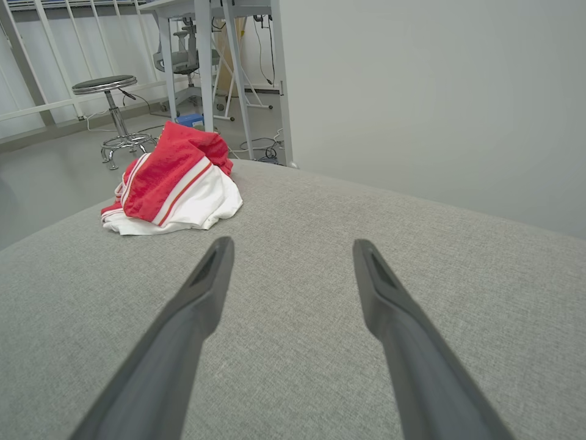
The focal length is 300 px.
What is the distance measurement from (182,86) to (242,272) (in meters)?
3.217

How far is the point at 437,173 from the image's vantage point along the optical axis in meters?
0.587

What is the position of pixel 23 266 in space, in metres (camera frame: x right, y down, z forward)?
(-0.324, 0.056, 0.340)

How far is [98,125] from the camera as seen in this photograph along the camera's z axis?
263.9cm

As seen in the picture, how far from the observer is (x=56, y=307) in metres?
0.274

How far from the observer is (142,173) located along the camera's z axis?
349 mm

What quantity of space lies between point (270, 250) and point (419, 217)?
173 millimetres

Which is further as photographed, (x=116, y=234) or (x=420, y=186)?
(x=420, y=186)

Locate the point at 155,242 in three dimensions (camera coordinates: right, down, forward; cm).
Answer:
(-16.0, 2.6, 34.1)

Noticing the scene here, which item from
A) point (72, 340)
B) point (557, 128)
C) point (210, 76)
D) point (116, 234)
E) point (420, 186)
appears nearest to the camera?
point (72, 340)

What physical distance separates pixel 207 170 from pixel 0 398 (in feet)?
0.915

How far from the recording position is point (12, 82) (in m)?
2.011

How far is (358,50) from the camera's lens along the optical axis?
576mm

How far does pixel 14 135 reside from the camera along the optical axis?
2.152 metres

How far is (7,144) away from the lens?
211.7 cm

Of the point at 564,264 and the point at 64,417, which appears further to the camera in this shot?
the point at 564,264

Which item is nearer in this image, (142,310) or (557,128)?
(142,310)

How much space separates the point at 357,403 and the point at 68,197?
1.688 m

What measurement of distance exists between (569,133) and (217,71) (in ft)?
8.232

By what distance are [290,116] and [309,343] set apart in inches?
26.07

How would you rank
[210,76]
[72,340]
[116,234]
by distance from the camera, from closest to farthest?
1. [72,340]
2. [116,234]
3. [210,76]

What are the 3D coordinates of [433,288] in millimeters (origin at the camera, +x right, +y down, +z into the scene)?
(114, 55, 245)

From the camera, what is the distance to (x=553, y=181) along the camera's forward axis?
471mm
